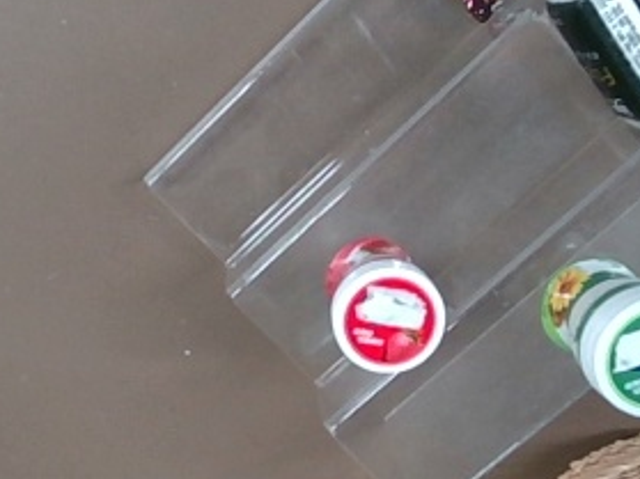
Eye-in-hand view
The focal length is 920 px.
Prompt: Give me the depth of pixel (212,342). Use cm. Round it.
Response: The camera is 62 cm from pixel (212,342).

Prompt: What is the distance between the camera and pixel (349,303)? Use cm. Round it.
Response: It's about 40 cm away.

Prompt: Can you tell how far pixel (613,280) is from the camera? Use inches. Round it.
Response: Approximately 17 in.

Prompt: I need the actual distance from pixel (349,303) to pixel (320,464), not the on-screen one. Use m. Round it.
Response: Around 0.27 m, point to point.

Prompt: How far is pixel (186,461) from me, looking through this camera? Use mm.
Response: I'd say 630 mm.

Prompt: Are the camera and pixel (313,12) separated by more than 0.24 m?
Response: Yes.

